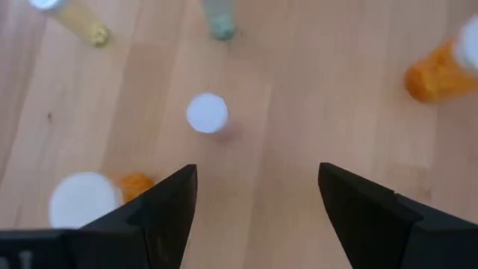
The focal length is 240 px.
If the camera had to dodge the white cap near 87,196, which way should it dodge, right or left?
right
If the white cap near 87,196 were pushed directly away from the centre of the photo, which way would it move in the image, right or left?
left
